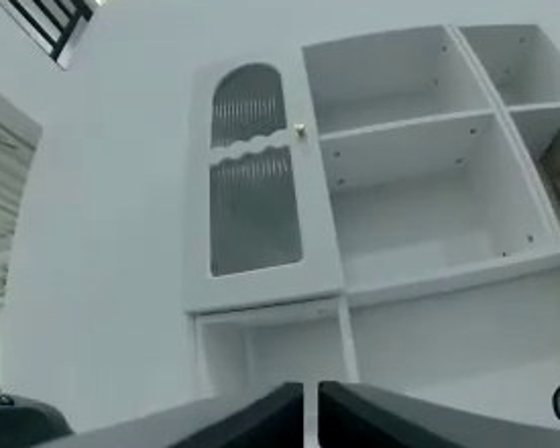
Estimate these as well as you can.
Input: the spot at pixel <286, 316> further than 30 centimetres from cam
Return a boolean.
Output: true
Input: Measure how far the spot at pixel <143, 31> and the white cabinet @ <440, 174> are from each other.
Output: ~169.9 centimetres
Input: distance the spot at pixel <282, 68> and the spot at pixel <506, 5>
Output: ~113.3 centimetres
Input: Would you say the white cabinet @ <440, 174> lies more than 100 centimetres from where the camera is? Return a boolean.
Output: false
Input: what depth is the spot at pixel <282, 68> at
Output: ~70.9 centimetres
